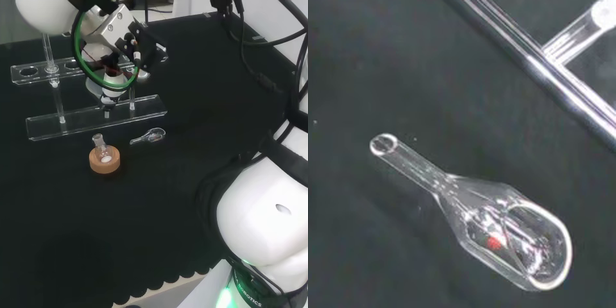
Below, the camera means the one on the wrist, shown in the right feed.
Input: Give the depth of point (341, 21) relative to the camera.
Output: 38.0 centimetres
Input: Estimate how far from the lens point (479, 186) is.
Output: 38.0 centimetres
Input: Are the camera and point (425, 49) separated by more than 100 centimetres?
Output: no
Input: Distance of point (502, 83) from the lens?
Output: 41.0 centimetres
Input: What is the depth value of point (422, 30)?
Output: 39.8 centimetres
